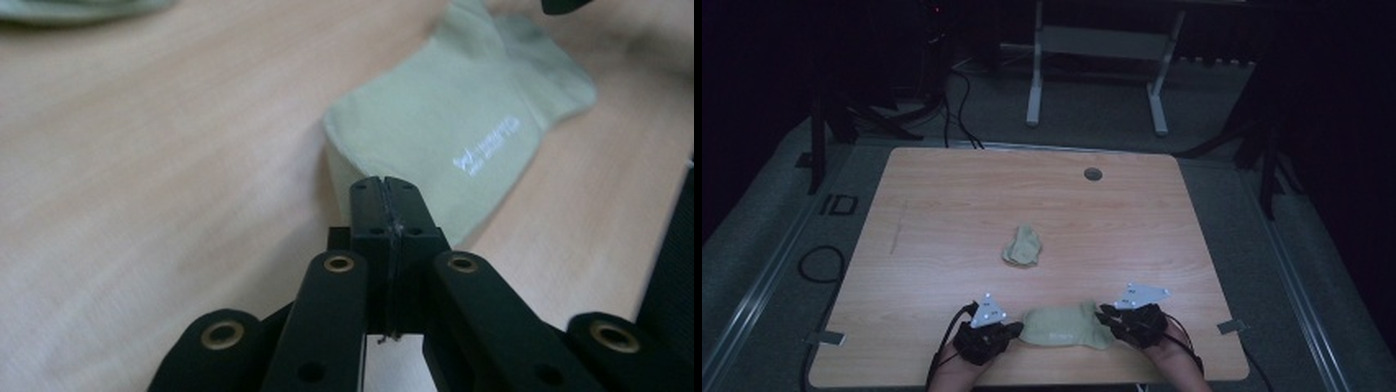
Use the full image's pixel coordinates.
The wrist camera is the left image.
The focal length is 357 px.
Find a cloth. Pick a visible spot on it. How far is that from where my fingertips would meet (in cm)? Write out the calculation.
Where the fingertips would meet: at (377, 219), depth ≈ 11.4 cm
Cloth: at (458, 123), depth ≈ 16.3 cm
Forward = object depth − fingertip depth = 16.3 − 11.4 = 4.9 cm
Right of the fingertips ≈ 4.2 cm
Down from the fingertips ≈ -4.1 cm
Total distance = √(forward² + right² + down²) = √(4.9² + 4.2² + (-4.1)²) = 7.6 cm
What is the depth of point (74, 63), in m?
0.142
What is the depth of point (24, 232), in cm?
10.7
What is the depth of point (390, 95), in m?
0.165
